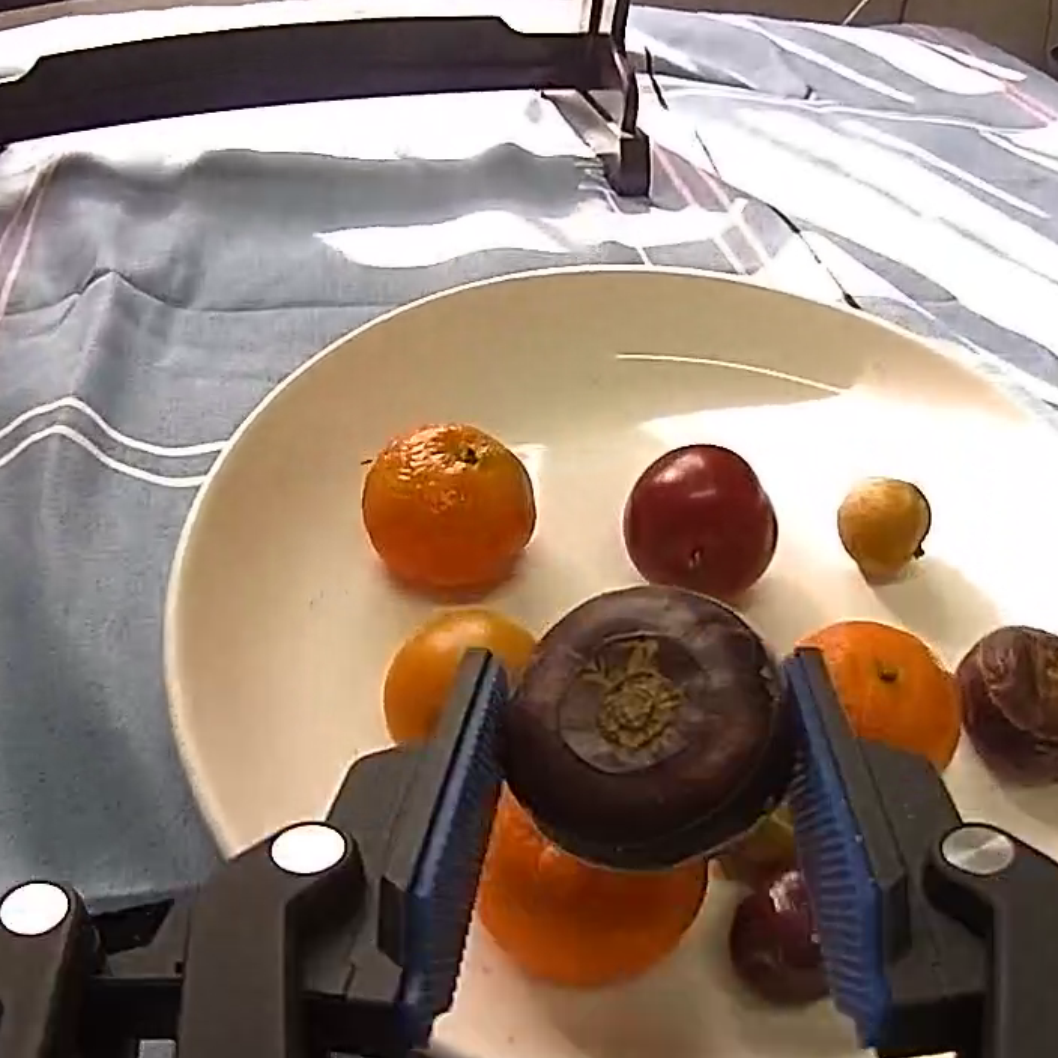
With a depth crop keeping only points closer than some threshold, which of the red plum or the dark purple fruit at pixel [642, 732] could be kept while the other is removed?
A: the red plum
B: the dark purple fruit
B: the dark purple fruit

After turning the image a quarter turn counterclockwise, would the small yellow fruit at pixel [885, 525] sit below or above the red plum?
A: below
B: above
B: above

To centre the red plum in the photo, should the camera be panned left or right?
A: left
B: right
B: right

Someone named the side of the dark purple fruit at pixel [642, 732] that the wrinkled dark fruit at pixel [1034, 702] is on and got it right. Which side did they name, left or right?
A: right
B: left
A: right

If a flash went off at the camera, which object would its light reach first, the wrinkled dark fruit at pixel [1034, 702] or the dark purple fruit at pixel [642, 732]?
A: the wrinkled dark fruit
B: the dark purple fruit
B: the dark purple fruit

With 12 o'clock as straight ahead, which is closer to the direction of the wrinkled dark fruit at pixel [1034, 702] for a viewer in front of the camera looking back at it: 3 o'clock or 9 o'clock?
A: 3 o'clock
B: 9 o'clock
B: 9 o'clock

